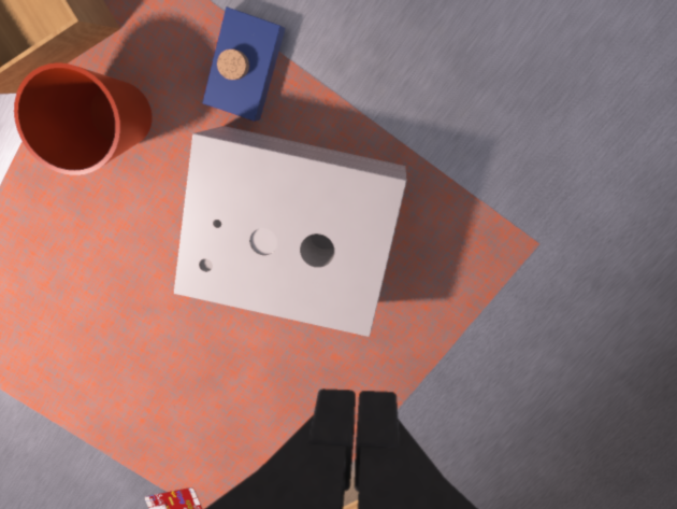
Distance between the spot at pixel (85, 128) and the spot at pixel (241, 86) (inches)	5 inches
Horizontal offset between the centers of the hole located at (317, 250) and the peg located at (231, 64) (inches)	6 inches
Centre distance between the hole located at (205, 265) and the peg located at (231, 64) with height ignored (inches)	6 inches
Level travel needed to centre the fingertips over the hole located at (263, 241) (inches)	4 inches
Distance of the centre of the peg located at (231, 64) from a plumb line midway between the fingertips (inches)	6 inches
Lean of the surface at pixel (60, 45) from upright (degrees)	0 degrees
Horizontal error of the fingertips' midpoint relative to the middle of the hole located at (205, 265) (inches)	6 inches
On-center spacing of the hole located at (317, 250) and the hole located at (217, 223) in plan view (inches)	3 inches
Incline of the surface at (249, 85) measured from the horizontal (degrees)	0 degrees
